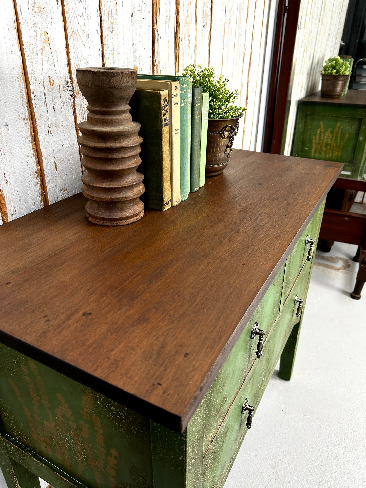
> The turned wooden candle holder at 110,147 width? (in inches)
3.5in
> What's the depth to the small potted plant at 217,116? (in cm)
102.4cm
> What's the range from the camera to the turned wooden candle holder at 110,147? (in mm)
777mm
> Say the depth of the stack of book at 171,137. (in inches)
33.8in
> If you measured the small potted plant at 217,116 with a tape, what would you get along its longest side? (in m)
0.197m
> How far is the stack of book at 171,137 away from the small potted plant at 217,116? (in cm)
20.0cm
